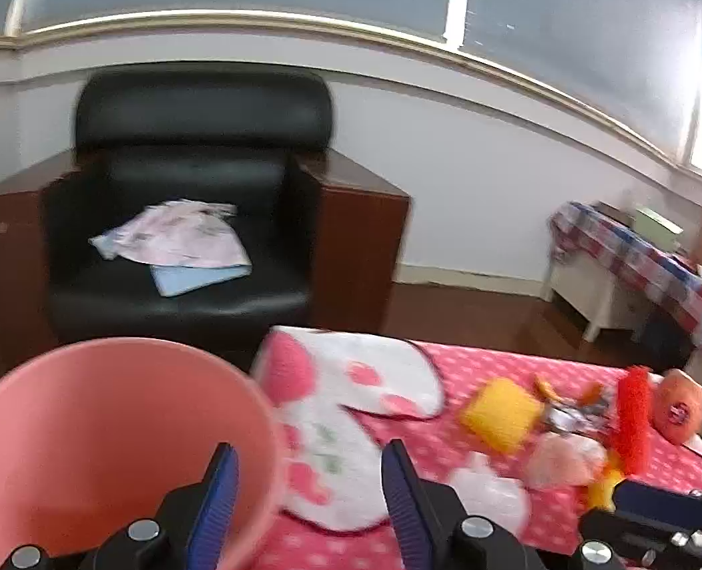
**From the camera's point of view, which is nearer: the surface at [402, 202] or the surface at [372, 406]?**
The surface at [372, 406]

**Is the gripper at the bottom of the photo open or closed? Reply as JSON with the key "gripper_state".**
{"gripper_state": "open"}

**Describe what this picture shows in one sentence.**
A pink tub, a white cloth with pink patches and several small colourful items sit on a pink polka-dot surface in front of a black armchair, with gripper fingers visible along the bottom edge.

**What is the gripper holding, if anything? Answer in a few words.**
Nothing that can be seen

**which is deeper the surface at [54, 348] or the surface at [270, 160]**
The surface at [270, 160]

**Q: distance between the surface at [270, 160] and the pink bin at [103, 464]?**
103.2 centimetres

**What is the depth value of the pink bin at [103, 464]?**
28.8 centimetres

